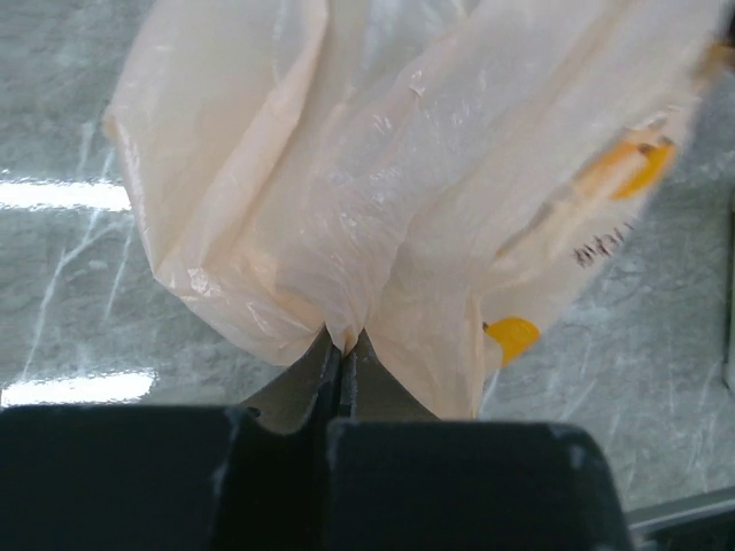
Operator: which one closer to camera, point <524, 364> or point <94, 95>? Format: JSON
Robot: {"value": "point <94, 95>"}
Operator: which one closer to camera, point <198, 340> or point <628, 346>? Format: JSON
Robot: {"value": "point <198, 340>"}
Operator: which one closer to camera, point <108, 183> or point <641, 226>? Format: JSON
Robot: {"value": "point <108, 183>"}
Operator: what depth is point <675, 452> at
Give it in cm. A rough figure will do. Format: JSON
Robot: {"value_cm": 39}
Operator: How far from point <628, 346> is point <198, 340>? Give it in cm. A rough figure will do. Format: JSON
Robot: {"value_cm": 33}
